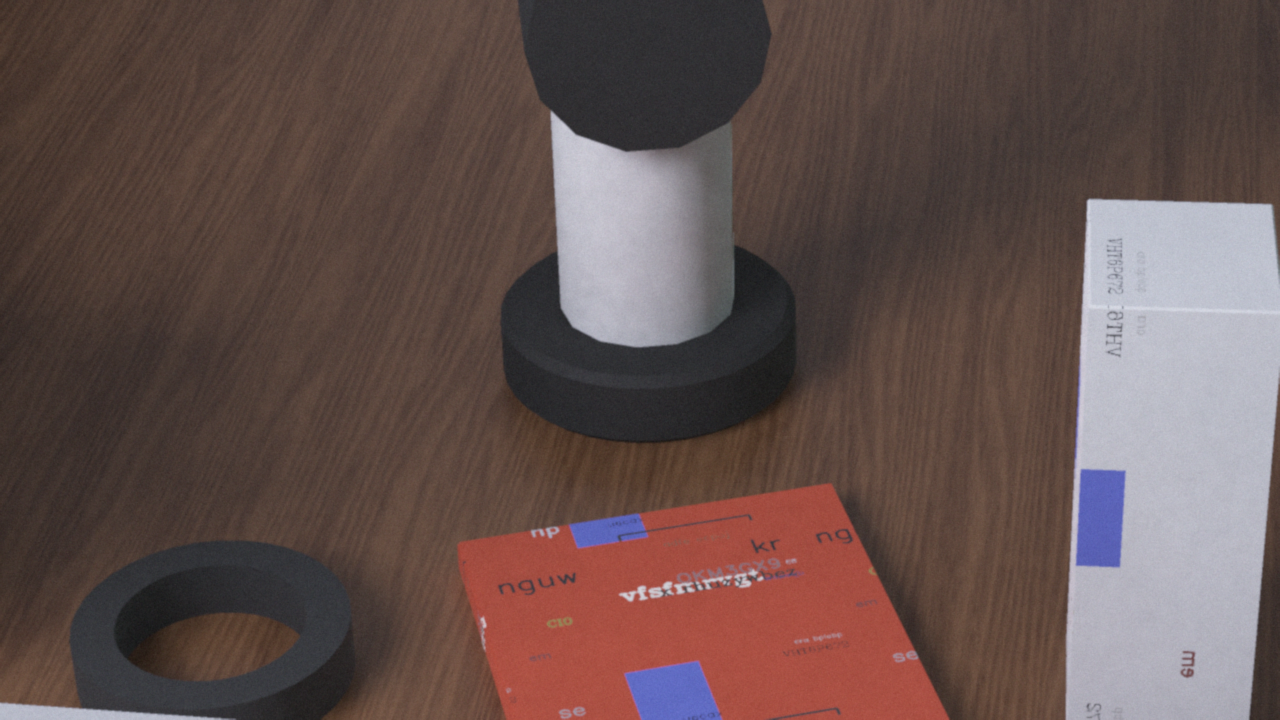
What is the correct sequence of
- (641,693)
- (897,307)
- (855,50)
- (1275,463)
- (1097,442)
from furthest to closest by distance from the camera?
1. (855,50)
2. (897,307)
3. (1275,463)
4. (641,693)
5. (1097,442)

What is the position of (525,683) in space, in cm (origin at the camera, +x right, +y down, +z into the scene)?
(-4.4, 12.5, 126.5)

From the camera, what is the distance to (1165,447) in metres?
1.15

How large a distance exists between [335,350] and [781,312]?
0.21 metres

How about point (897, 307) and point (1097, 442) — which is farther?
point (897, 307)

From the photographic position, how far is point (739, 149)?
1650 millimetres

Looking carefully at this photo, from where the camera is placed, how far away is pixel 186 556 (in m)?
1.32

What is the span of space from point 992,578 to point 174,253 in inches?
18.31

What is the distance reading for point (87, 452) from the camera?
56.48 inches

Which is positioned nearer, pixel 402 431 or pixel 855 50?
pixel 402 431

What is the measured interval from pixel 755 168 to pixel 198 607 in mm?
434

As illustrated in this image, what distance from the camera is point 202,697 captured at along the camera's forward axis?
4.088 feet

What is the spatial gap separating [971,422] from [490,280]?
0.25 metres

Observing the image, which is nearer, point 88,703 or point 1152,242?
point 1152,242

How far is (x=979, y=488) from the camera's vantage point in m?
1.39

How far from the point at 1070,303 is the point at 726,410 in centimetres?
19.2

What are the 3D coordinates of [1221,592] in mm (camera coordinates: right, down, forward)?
(211, 84, 1185)

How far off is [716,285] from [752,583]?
0.17m

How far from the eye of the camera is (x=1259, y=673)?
1277 mm

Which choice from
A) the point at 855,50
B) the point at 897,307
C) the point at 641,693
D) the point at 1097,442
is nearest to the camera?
the point at 1097,442

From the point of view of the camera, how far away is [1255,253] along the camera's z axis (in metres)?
1.15

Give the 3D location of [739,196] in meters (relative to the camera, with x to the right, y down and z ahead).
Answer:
(0.049, -0.081, 1.609)

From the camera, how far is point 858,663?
1.27 metres
